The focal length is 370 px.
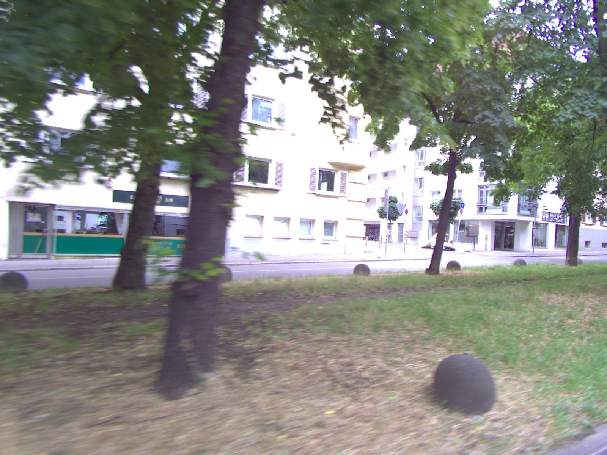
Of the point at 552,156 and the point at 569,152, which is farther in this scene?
the point at 552,156

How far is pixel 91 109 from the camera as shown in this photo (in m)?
3.03

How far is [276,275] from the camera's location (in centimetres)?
983

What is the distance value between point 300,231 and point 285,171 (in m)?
3.29

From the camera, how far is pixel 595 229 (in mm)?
34886

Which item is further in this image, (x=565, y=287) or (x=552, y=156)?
(x=552, y=156)

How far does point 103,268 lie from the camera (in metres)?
12.7

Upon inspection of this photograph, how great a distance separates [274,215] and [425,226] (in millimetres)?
21217

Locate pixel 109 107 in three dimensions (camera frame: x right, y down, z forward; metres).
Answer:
(-1.53, -0.91, 3.06)

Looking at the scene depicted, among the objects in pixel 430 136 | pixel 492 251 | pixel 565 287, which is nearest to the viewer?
pixel 430 136

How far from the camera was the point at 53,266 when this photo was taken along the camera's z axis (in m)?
13.0

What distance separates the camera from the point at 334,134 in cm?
446

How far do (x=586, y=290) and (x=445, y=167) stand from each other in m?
4.93

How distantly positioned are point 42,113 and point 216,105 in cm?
279

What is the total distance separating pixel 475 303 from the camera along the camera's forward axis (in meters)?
6.00

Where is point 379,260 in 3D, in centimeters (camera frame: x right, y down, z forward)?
(364, 149, 1760)

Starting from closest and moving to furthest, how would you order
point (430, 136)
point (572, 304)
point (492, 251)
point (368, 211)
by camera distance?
1. point (430, 136)
2. point (572, 304)
3. point (492, 251)
4. point (368, 211)

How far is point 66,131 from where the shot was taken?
3014 millimetres

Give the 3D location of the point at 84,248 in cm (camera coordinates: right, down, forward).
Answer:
(-882, 83, 1567)

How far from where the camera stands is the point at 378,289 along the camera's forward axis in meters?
7.73

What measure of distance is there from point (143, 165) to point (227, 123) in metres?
1.47

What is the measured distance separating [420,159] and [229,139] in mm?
39098

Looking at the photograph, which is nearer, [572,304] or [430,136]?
[430,136]
